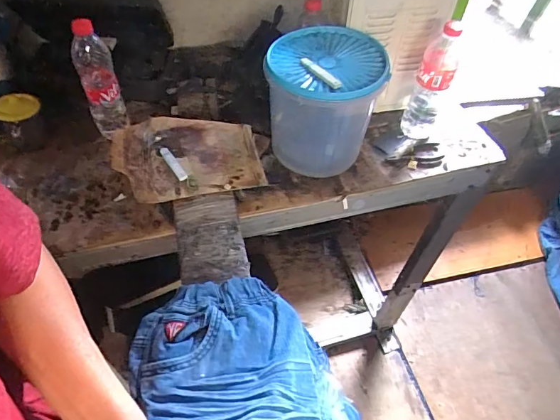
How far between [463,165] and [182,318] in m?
0.606

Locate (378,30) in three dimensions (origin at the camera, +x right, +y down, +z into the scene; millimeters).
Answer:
(175, -320, 738)

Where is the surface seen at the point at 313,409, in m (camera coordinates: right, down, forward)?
(0.039, 0.230, 0.478)

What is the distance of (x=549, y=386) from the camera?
1.376m

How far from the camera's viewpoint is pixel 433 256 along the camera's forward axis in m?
1.103

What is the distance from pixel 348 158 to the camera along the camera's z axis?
0.766 meters

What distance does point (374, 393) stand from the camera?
4.356 feet

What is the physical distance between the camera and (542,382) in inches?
54.61

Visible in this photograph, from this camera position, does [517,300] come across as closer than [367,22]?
No

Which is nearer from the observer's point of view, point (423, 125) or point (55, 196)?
point (55, 196)

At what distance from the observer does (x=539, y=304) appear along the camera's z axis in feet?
5.183

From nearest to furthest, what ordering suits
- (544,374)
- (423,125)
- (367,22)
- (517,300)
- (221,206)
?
(221,206)
(367,22)
(423,125)
(544,374)
(517,300)

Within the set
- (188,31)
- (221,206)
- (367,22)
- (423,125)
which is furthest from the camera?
(188,31)

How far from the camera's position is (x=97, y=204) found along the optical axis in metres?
0.693

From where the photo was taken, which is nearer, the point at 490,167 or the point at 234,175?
the point at 234,175

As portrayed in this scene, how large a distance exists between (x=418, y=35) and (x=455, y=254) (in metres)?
1.105

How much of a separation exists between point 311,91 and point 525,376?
1.324 metres

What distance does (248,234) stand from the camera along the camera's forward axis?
0.750 meters

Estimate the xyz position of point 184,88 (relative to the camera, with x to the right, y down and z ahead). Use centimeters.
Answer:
(-19.7, -25.0, 84.8)

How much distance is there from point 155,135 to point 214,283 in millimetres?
294

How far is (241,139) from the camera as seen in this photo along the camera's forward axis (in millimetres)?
714

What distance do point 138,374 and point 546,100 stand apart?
184.7 centimetres

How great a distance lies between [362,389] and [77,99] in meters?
1.161
